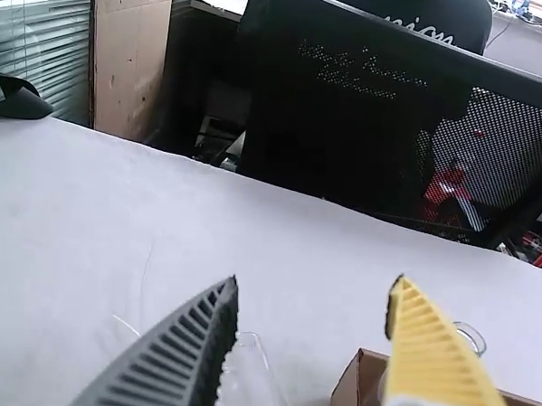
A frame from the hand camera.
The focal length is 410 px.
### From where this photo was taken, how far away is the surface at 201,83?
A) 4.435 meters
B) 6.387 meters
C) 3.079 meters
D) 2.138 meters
D

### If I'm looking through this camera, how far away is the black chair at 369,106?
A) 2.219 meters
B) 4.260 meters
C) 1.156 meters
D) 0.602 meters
D

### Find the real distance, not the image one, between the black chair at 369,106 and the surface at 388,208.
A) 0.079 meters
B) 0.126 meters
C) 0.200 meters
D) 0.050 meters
C

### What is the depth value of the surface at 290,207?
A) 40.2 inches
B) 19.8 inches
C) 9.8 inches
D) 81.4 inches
B

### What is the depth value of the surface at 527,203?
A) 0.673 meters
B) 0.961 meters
A

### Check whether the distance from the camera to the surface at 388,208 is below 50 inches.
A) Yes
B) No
A

